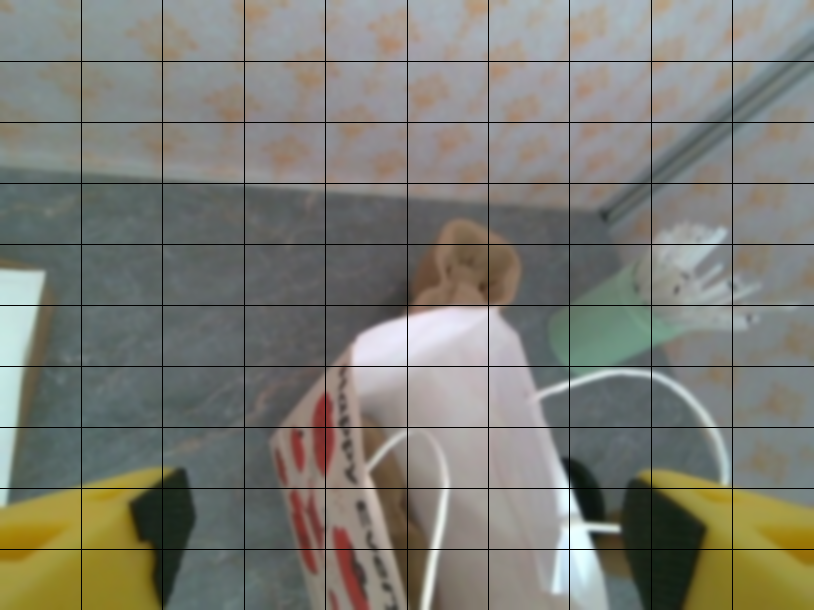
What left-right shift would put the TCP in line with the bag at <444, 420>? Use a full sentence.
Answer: Compared with the fingertips, the bag at <444, 420> sits off to the side by 30 millimeters right.
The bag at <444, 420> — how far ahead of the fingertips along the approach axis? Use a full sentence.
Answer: Only counting the approach direction, the bag at <444, 420> is forward of the fingertip plane by 253 millimeters.
